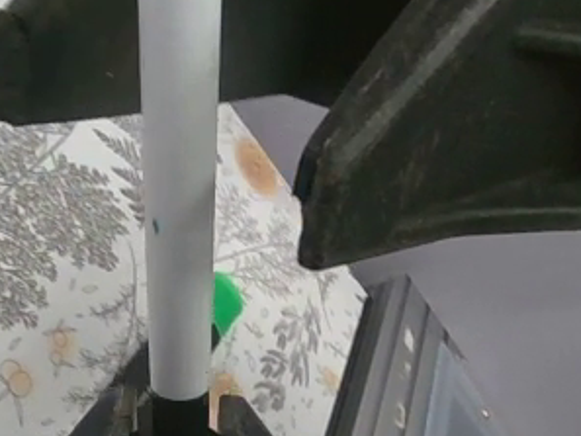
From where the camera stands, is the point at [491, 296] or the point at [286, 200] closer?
the point at [286, 200]
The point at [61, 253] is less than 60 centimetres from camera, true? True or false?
true
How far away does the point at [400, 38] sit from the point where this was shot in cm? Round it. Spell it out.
eight centimetres
